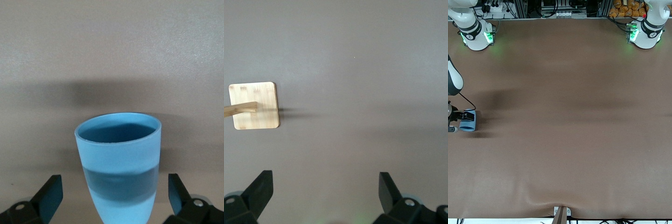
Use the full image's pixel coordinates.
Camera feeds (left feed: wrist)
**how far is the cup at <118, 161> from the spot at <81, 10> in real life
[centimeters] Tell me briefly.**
15.3 centimeters

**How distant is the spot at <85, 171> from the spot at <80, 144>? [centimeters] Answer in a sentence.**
It comes to 3.1 centimeters.

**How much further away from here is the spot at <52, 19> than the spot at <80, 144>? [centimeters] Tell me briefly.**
Just about 3.6 centimeters.

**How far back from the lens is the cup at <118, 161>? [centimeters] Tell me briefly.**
Somewhere near 14.7 centimeters.

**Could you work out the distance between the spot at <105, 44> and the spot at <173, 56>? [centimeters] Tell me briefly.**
~7.1 centimeters

